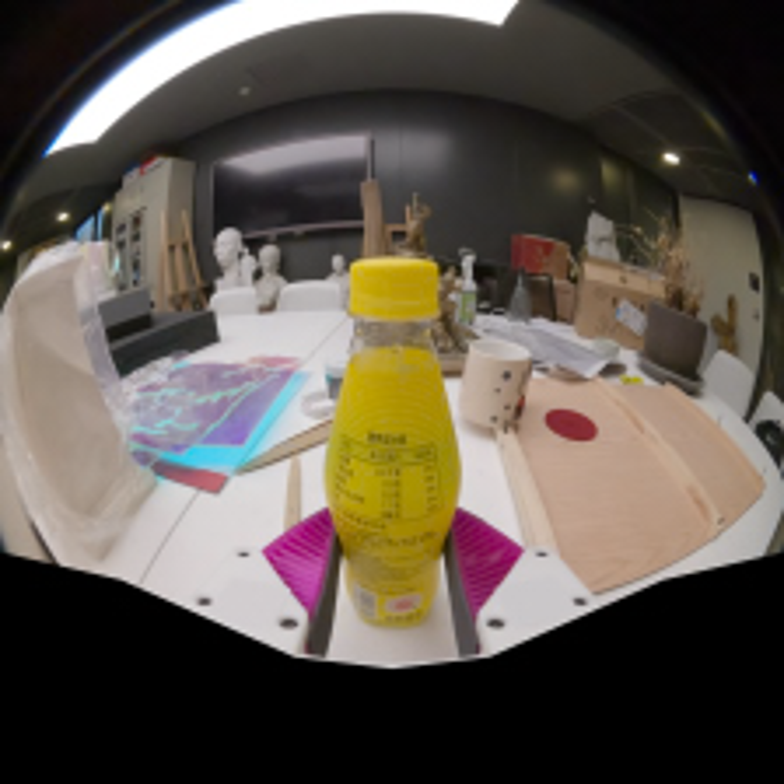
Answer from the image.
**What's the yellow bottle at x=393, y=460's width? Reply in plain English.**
It measures about 0.045 m.

